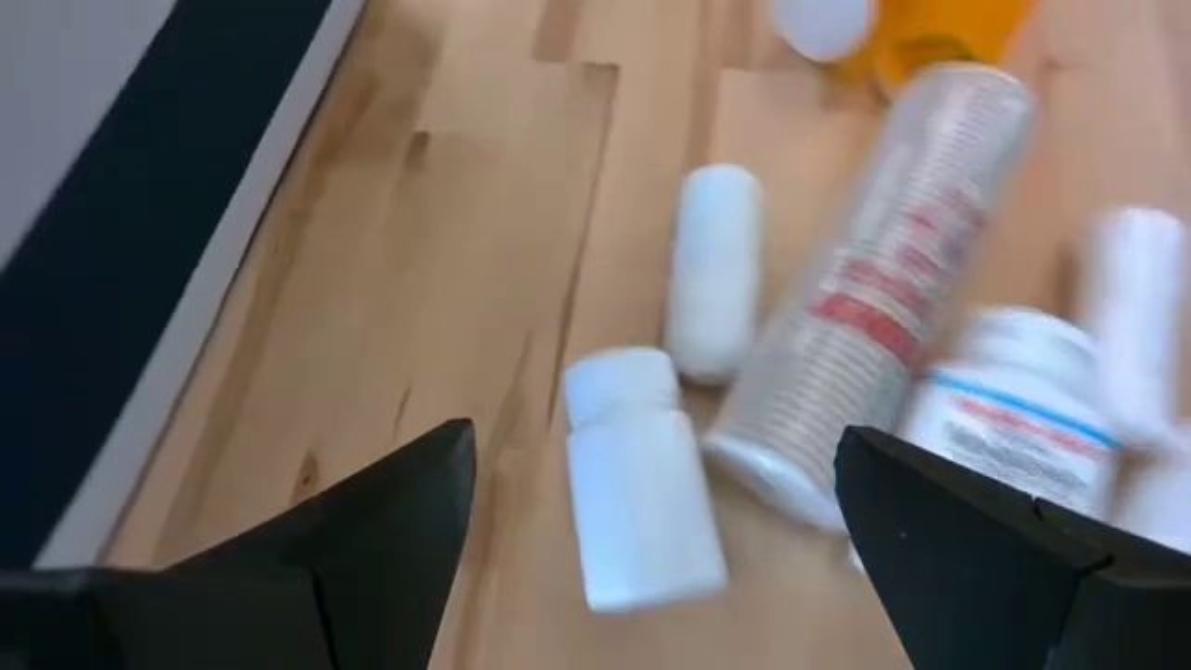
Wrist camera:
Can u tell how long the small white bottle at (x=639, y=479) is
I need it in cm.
8.0 cm
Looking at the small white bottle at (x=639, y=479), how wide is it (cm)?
4.1 cm
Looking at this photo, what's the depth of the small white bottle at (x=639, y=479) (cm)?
18.0 cm
